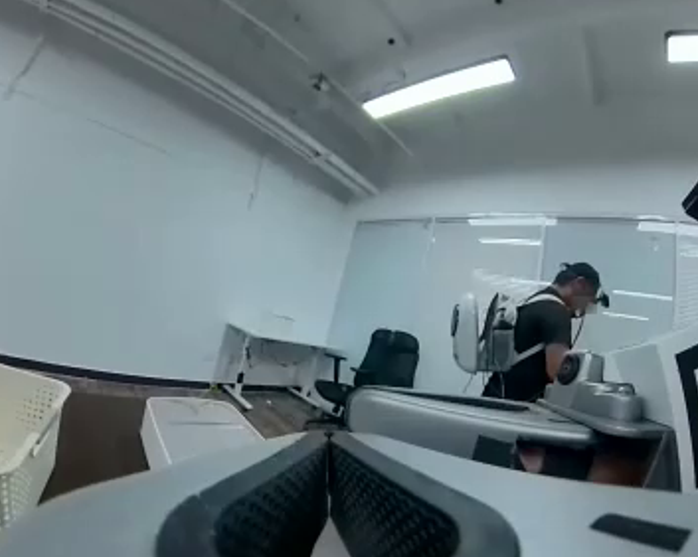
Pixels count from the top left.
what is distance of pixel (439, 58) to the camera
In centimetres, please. 244.7 centimetres
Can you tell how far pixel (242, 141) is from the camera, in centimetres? 288.7 centimetres
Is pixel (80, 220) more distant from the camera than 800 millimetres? yes
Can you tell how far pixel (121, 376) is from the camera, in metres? 2.158 metres
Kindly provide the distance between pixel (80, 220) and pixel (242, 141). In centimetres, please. 176.4 centimetres
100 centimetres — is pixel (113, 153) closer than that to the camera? no
